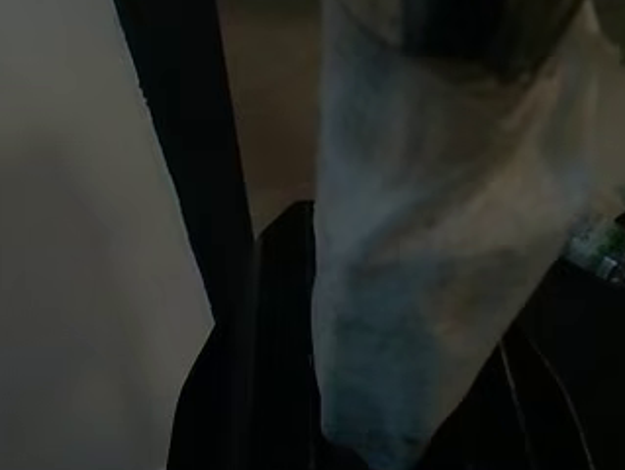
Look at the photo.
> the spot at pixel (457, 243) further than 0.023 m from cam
yes
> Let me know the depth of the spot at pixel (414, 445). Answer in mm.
It's 67 mm away.
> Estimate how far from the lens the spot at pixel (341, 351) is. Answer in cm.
Maybe 6.1 cm.
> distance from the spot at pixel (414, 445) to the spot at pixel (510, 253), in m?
About 0.020 m.
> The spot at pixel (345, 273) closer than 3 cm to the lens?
no
